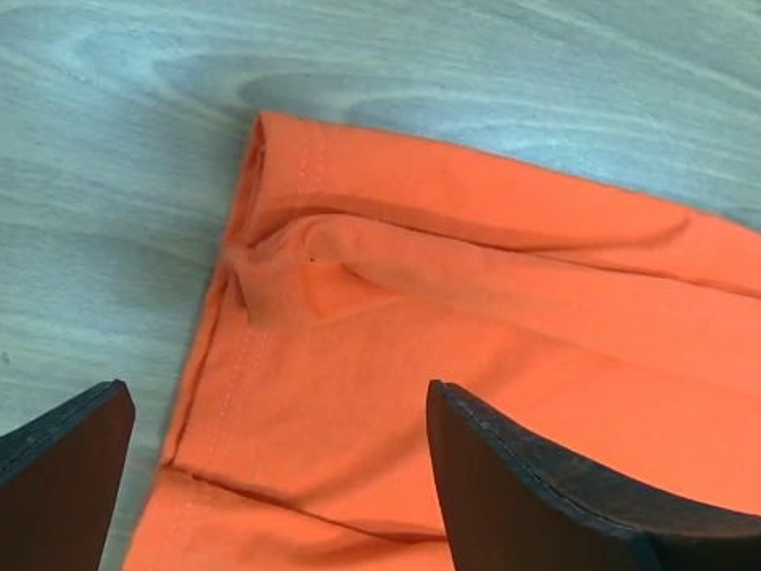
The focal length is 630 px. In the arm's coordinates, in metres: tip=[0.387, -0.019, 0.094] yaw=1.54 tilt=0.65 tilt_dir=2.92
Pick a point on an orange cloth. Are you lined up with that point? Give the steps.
Orange cloth: pixel (636, 325)
Going straight down, the gripper lands at: (258, 324)
Error right in the image ≈ 0.144 m
Error up in the image ≈ -0.009 m
Image right, in the arm's axes = (cos(yaw), sin(yaw)) = (cos(1.54), sin(1.54)) = (0.031, 1.000)
Image up, in the arm's axes = (-sin(yaw), cos(yaw)) = (-1.000, 0.031)
Move = error right × image right + error up × image up = 0.144 × (0.031, 1.000) + (-0.009) × (-1.000, 0.031) = (0.013, 0.144) m
Target = tip + move = (0.387, -0.019) + (0.013, 0.144) = (0.400, 0.125) m
Length of the move = √(0.013² + 0.144²) = 0.145 m
Lined up (within 0.02 m)? 0.145 ≥ 0.02, so no
